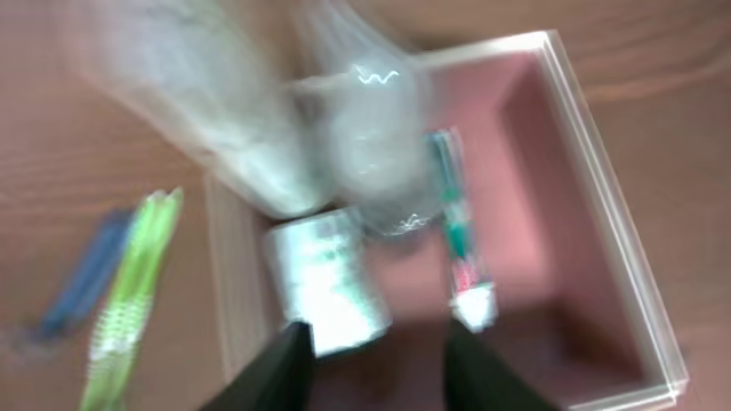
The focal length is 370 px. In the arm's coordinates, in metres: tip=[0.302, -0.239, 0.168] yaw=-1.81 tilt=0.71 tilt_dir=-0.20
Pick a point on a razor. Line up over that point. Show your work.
Razor: at (79, 284)
Going straight down, the gripper lands at: (373, 317)
Offset right in the picture ≈ -0.230 m
Offset up in the picture ≈ 0.020 m
Picture right, in the arm's axes = (cos(yaw), sin(yaw)) = (cos(-1.81), sin(-1.81)) = (-0.237, -0.972)
Picture up, in the arm's axes = (-sin(yaw), cos(yaw)) = (0.972, -0.237)
Move = offset right × picture right + offset up × picture up = -0.230 × (-0.237, -0.972) + 0.020 × (0.972, -0.237) = (0.074, 0.219) m
Target = tip + move = (0.302, -0.239) + (0.074, 0.219) = (0.376, -0.020) m
Length of the move = √(0.074² + 0.219²) = 0.231 m
Lined up to begin with (within 0.02 m)? 0.231 ≥ 0.02, so no
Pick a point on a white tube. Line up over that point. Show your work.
White tube: at (326, 280)
Going straight down, the gripper lands at: (373, 317)
Offset right in the picture ≈ -0.030 m
Offset up in the picture ≈ 0.022 m
Picture right, in the arm's axes = (cos(yaw), sin(yaw)) = (cos(-1.81), sin(-1.81)) = (-0.237, -0.972)
Picture up, in the arm's axes = (-sin(yaw), cos(yaw)) = (0.972, -0.237)
Move = offset right × picture right + offset up × picture up = -0.030 × (-0.237, -0.972) + 0.022 × (0.972, -0.237) = (0.028, 0.024) m
Target = tip + move = (0.302, -0.239) + (0.028, 0.024) = (0.330, -0.215) m
Length of the move = √(0.028² + 0.024²) = 0.037 m
Lined up to begin with (within 0.02 m)? 0.037 ≥ 0.02, so no
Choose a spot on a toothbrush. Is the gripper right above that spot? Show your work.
Toothbrush: at (130, 303)
Going straight down, the gripper lands at: (373, 317)
Offset right in the picture ≈ -0.186 m
Offset up in the picture ≈ 0.006 m
Picture right, in the arm's axes = (cos(yaw), sin(yaw)) = (cos(-1.81), sin(-1.81)) = (-0.237, -0.972)
Picture up, in the arm's axes = (-sin(yaw), cos(yaw)) = (0.972, -0.237)
Move = offset right × picture right + offset up × picture up = -0.186 × (-0.237, -0.972) + 0.006 × (0.972, -0.237) = (0.050, 0.179) m
Target = tip + move = (0.302, -0.239) + (0.050, 0.179) = (0.352, -0.060) m
Length of the move = √(0.050² + 0.179²) = 0.186 m
Lined up (within 0.02 m)? 0.186 ≥ 0.02, so no
